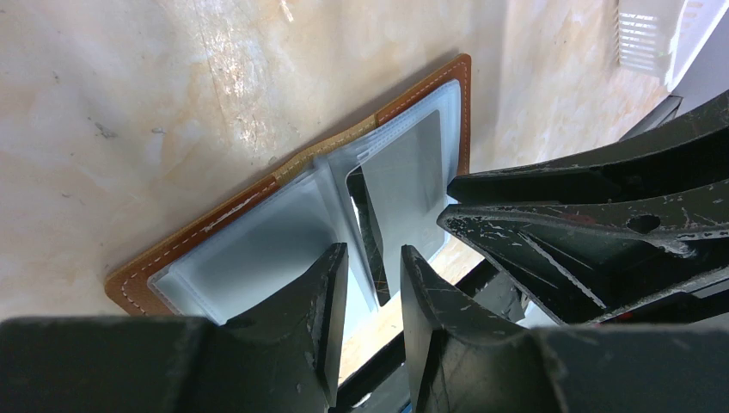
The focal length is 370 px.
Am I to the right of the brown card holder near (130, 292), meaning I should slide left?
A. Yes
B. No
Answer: A
